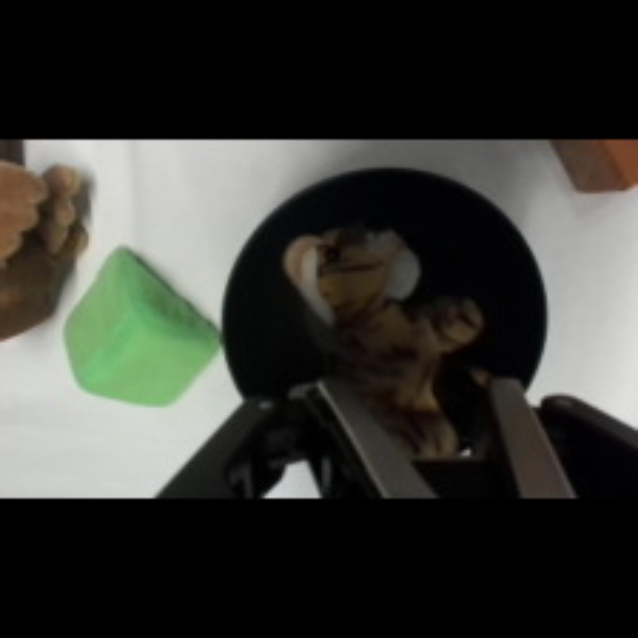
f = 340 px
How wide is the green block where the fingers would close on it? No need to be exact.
Roughly 97 millimetres

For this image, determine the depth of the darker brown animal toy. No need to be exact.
Roughly 224 millimetres

